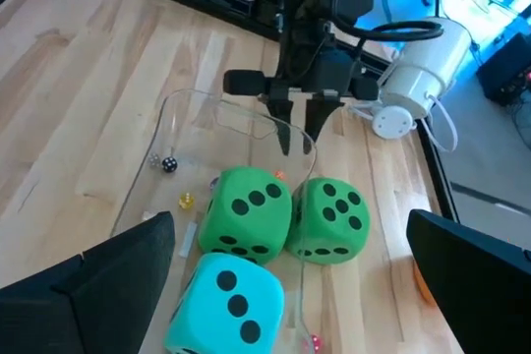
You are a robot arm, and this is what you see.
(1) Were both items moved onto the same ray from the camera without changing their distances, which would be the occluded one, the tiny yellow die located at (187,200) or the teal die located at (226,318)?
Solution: the tiny yellow die
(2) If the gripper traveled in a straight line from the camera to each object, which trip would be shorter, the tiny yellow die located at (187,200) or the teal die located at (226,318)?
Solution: the teal die
